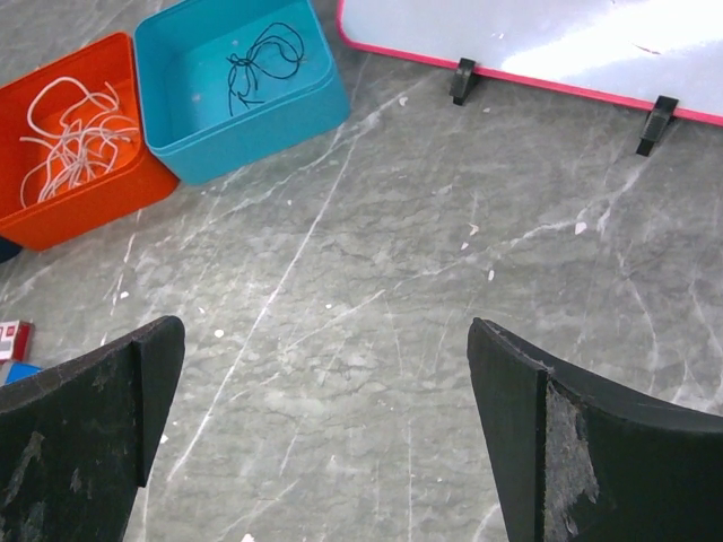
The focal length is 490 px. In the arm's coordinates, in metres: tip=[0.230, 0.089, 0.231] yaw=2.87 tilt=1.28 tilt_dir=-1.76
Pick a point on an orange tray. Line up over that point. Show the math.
Orange tray: at (40, 225)
Spot straight below the gripper: (416, 413)
Error right in the image ≈ -0.350 m
Error up in the image ≈ 0.180 m
Image right, in the arm's axes = (cos(yaw), sin(yaw)) = (cos(2.87), sin(2.87)) = (-0.963, 0.268)
Image up, in the arm's axes = (-sin(yaw), cos(yaw)) = (-0.268, -0.963)
Move = error right * image right + error up * image up = -0.350 * (-0.963, 0.268) + 0.180 * (-0.268, -0.963) = (0.289, -0.267) m
Goal = tip + move = (0.230, 0.089) + (0.289, -0.267) = (0.519, -0.178) m
Length of the move = sqrt(0.289^2 + (-0.267)^2) = 0.393 m
Lined up before the move (within 0.02 m)? 0.393 >= 0.02, so no
